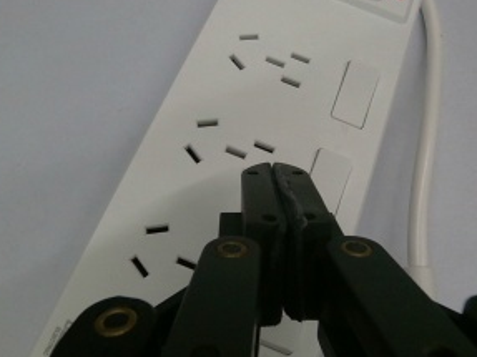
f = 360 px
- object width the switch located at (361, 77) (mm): 14
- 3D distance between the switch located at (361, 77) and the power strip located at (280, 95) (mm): 36
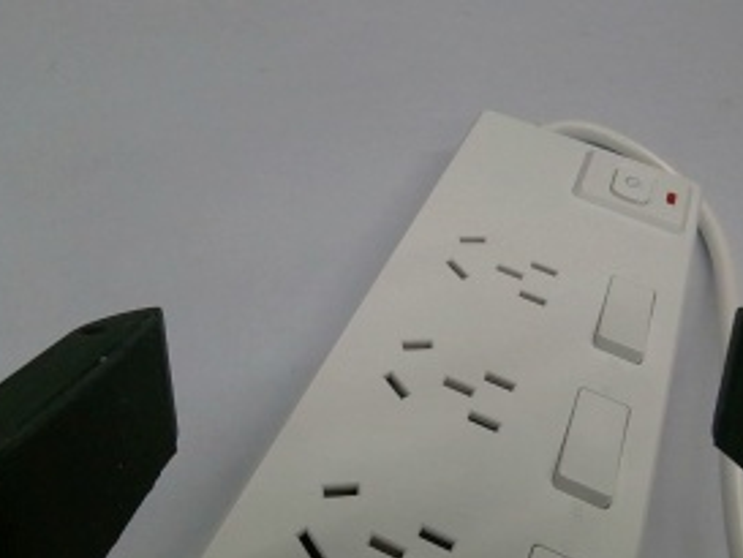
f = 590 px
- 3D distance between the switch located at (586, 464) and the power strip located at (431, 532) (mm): 42
